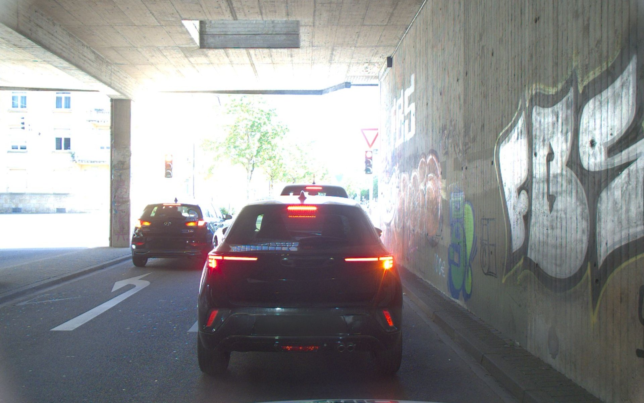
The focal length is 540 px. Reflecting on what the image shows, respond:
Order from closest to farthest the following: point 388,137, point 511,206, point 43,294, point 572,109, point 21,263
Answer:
point 572,109 → point 511,206 → point 43,294 → point 21,263 → point 388,137

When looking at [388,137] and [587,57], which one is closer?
[587,57]

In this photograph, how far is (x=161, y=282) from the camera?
32.2 feet

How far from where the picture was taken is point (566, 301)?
4.61 m

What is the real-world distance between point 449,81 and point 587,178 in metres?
4.30

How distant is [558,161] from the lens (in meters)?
4.73

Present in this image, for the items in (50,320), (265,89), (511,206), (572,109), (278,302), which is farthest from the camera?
(265,89)

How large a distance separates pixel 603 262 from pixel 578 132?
106cm

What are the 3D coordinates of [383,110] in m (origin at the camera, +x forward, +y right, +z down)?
(15.38, 1.59, -2.36)

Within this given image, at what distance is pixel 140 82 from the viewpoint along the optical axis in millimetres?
15907

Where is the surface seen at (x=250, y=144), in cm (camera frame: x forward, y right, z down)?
(5374, -763, -504)

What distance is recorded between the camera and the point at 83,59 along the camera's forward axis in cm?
1204

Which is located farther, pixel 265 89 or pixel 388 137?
pixel 265 89

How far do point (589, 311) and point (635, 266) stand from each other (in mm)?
721

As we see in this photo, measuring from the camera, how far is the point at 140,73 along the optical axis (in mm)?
14798

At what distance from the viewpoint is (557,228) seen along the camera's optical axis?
188 inches

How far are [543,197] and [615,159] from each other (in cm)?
118

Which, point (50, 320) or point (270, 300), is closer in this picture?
point (270, 300)

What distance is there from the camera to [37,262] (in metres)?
11.7

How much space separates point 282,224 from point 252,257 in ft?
1.64

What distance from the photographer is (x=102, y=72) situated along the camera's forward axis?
13.2 m

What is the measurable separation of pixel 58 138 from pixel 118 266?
40273mm

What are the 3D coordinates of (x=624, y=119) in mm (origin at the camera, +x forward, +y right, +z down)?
(3821, 2095, -527)
